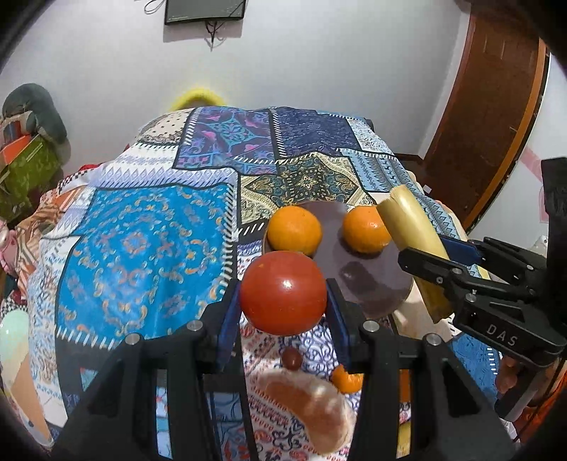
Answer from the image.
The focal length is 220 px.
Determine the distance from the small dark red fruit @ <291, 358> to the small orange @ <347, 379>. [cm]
5.5 cm
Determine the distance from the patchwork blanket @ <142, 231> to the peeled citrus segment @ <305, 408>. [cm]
25.9 cm
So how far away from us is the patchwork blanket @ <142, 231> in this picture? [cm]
22.5 cm
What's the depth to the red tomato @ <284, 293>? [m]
0.093 m
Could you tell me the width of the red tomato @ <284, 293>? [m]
0.043 m
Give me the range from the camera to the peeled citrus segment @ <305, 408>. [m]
0.140 m
